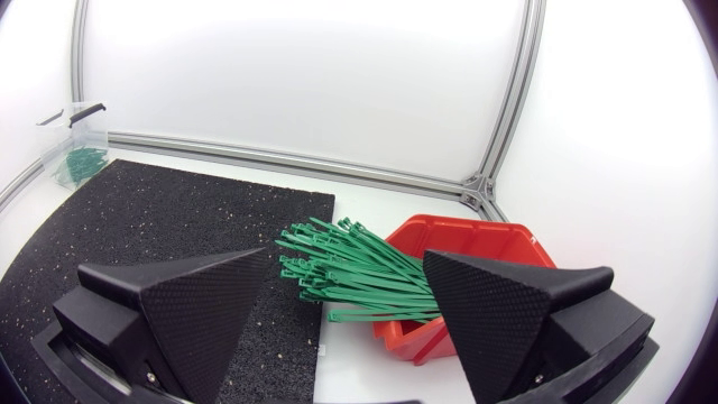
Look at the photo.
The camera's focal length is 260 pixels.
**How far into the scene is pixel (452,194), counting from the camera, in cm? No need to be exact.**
Depth: 60 cm.

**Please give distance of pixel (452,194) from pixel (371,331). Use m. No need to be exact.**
Somewhere around 0.43 m.

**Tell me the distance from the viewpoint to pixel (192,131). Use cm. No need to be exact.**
Close to 57 cm.

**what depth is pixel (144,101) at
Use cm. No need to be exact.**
The depth is 52 cm.

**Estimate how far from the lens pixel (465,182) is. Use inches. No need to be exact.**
Its depth is about 24 in.

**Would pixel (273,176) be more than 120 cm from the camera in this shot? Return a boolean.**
False

